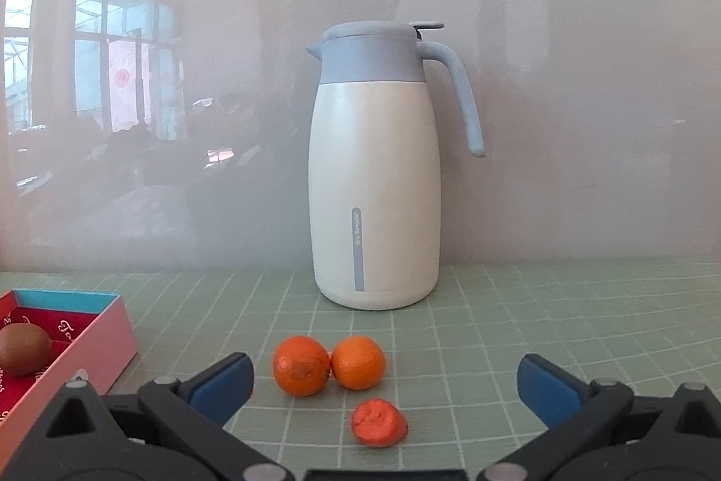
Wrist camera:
Q: Versus the tangerine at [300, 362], is the box at [83, 354] further right or further left in the image?
A: left
Q: From what you can see, is the tangerine too wide to fit between fingers opened to 7 cm? (yes/no)
A: no
